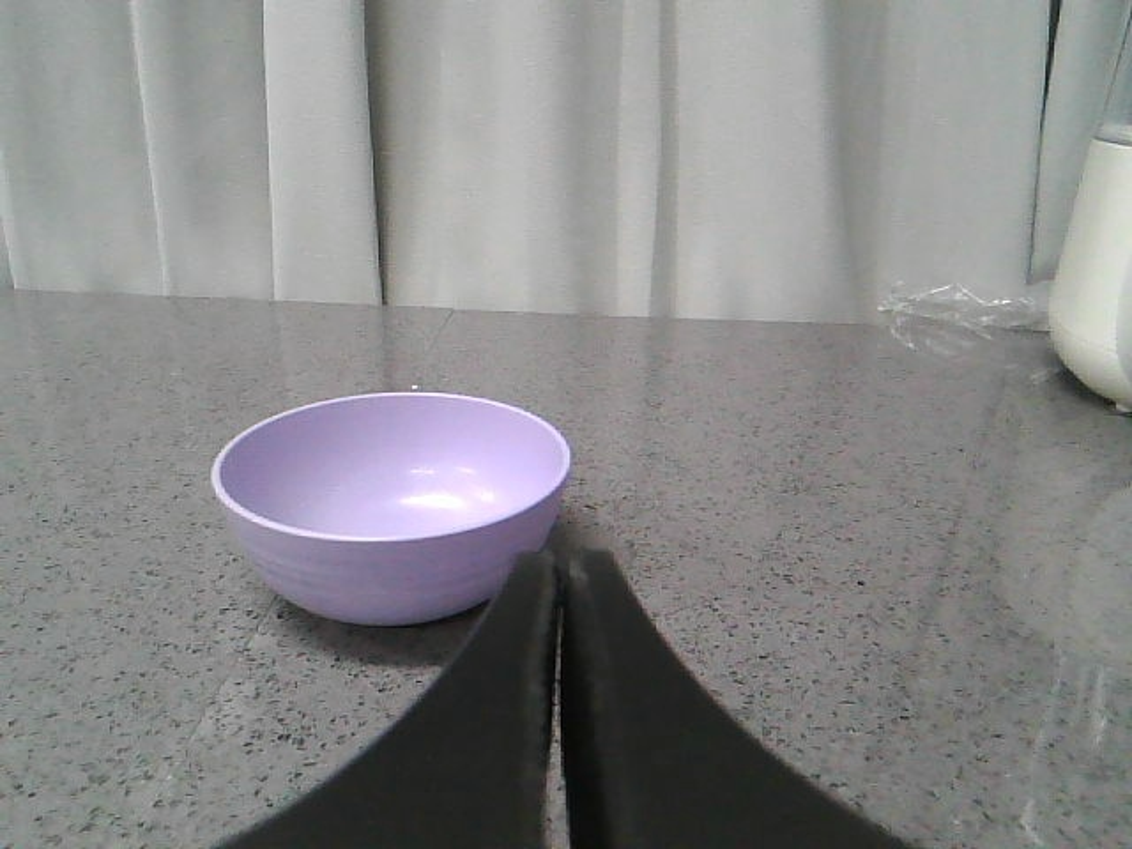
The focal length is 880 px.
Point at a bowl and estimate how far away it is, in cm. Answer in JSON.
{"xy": [391, 503], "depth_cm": 38.3}
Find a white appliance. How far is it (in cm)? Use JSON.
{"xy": [1097, 266], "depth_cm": 54.9}
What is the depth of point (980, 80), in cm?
71.1
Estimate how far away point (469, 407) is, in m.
0.391
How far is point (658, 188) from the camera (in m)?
0.747
